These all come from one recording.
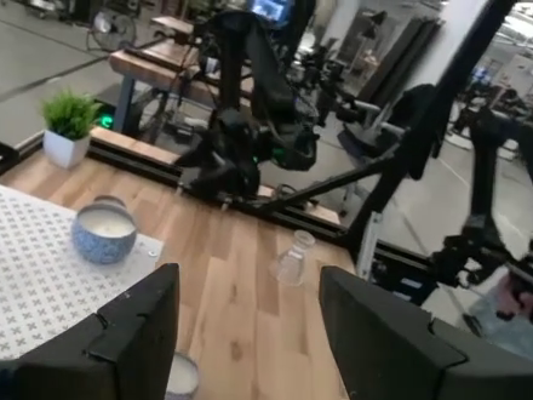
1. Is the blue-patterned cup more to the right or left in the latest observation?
left
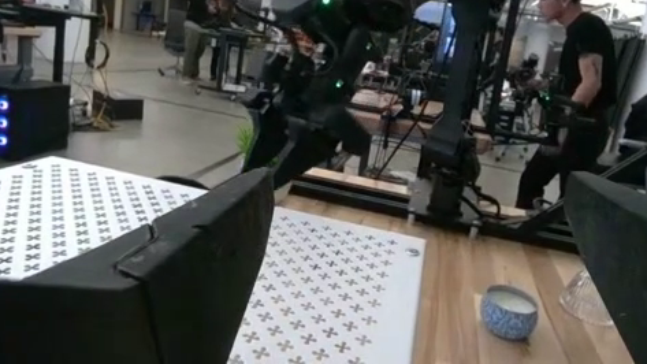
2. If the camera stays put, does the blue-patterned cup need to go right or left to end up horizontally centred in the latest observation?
left
